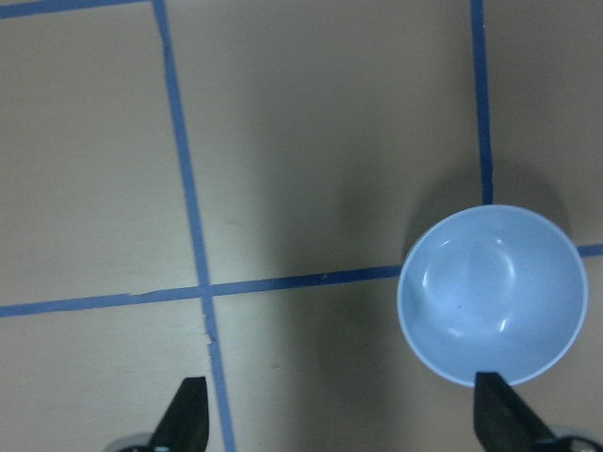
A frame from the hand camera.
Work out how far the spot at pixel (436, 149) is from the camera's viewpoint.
Roughly 35.5cm
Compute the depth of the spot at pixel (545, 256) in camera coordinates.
Roughly 33.8cm
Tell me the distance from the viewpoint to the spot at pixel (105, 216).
Roughly 36.3cm
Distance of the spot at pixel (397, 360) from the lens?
Roughly 38.4cm
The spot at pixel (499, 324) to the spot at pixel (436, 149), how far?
Roughly 15.5cm
